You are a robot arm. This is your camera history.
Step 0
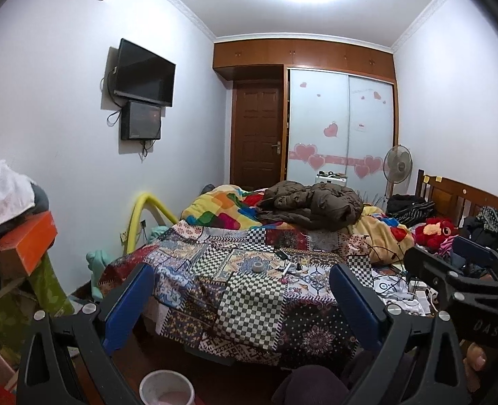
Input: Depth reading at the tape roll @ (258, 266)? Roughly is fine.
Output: Approximately 2 feet
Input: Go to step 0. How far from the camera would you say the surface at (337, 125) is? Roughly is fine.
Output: Approximately 8 feet
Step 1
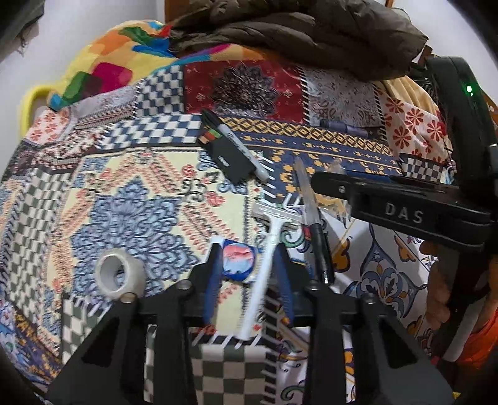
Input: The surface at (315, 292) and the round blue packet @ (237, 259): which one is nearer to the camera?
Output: The surface at (315, 292)
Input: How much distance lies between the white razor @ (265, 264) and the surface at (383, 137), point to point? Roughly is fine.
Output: Approximately 1 foot
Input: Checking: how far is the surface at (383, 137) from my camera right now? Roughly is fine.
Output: Approximately 1 foot
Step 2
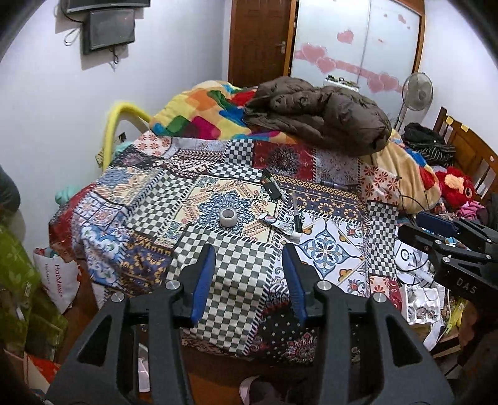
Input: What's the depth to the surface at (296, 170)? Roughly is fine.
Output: Approximately 2 feet
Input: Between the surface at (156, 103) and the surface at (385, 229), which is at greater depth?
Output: The surface at (156, 103)
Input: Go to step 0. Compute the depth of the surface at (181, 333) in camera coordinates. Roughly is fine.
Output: Approximately 2 feet
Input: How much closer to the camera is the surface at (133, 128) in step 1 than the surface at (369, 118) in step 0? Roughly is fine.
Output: 7 feet
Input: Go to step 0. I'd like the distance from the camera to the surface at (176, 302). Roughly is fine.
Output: Approximately 2 feet
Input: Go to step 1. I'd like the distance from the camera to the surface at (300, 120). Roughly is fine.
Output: Approximately 1 foot
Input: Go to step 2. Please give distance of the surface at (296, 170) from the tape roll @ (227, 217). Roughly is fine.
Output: Approximately 1 foot
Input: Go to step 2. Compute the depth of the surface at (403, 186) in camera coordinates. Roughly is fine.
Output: Approximately 2 feet
